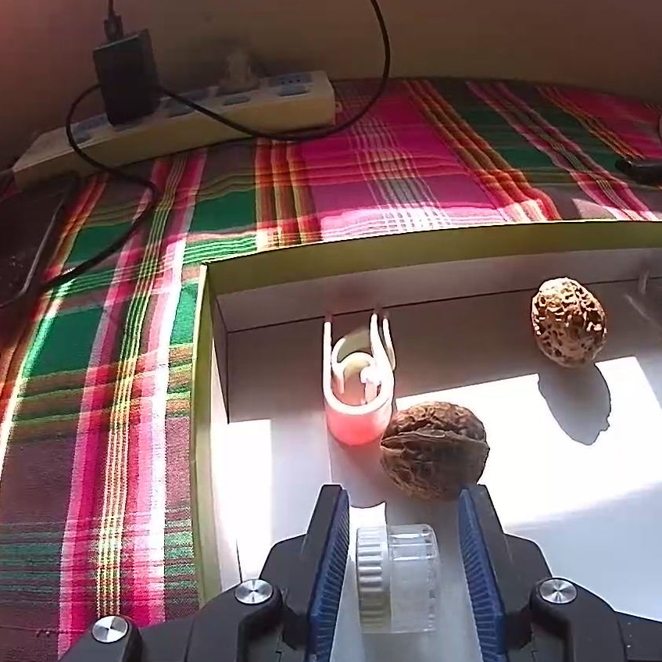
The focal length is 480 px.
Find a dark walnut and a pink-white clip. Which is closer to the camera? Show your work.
Dark walnut: at (434, 445), depth ≈ 12.6 cm
Pink-white clip: at (360, 364), depth ≈ 15.0 cm
Compare the depths: 12.6 < 15.0
Closer: dark walnut
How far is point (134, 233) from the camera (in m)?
0.225
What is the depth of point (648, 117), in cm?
40.2
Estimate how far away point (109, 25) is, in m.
0.231
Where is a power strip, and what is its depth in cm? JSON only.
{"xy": [286, 103], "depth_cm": 29.0}
